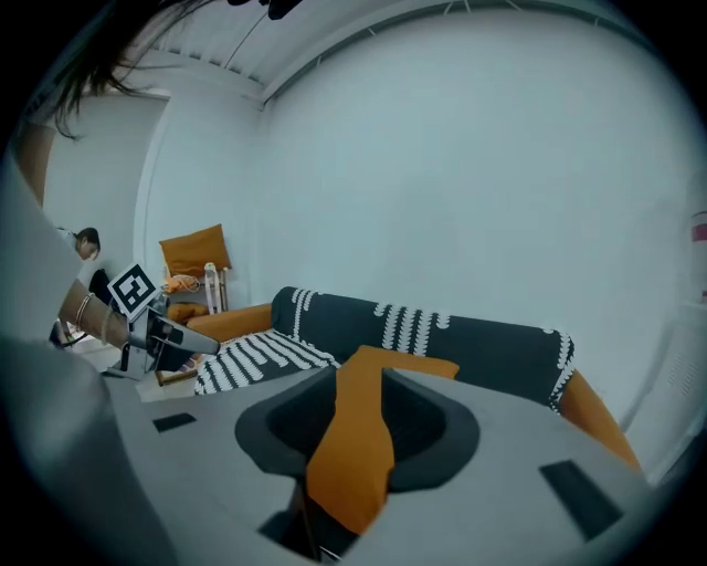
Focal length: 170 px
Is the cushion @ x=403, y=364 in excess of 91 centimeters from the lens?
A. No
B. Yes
A.
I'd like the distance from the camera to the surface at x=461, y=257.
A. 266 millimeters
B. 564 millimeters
B.
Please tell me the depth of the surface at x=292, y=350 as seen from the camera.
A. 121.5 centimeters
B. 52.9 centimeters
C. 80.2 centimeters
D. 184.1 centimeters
C.
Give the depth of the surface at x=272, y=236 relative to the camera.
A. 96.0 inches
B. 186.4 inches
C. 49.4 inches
C.
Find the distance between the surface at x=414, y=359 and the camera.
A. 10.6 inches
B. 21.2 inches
B.
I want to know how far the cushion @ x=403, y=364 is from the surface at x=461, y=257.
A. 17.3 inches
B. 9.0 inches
A.
